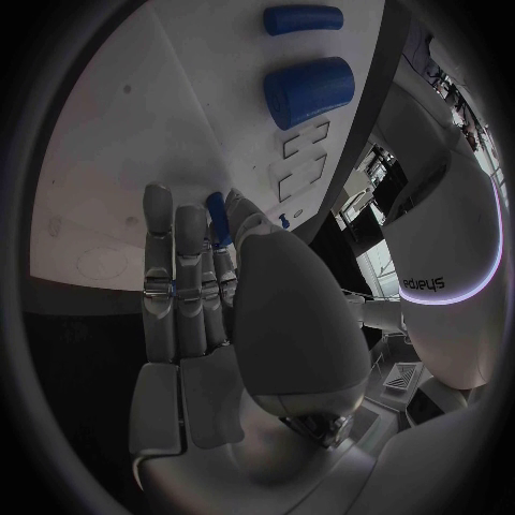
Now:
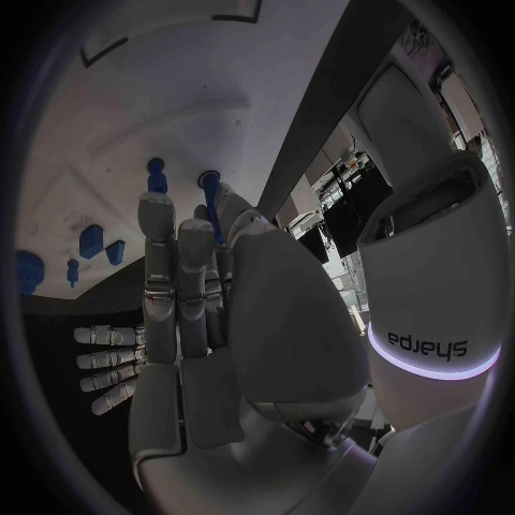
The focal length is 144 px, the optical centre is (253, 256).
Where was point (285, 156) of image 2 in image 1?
[332, 186]
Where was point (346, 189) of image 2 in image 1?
[388, 165]
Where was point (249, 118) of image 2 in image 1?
[315, 186]
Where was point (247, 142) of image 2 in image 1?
[314, 193]
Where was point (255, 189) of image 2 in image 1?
[318, 206]
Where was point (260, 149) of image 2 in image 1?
[320, 192]
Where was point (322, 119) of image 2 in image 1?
[349, 163]
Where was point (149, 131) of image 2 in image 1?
[283, 206]
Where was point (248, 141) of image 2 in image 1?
[315, 193]
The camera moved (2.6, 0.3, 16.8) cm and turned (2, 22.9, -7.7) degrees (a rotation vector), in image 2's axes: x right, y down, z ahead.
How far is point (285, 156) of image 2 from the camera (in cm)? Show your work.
Same point in image 1: (332, 186)
Lens distortion: too large to triangulate
Depth: about 16.1 cm
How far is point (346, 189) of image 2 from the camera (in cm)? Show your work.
Same point in image 1: (388, 165)
Lens distortion: too large to triangulate
Depth: about 80.3 cm
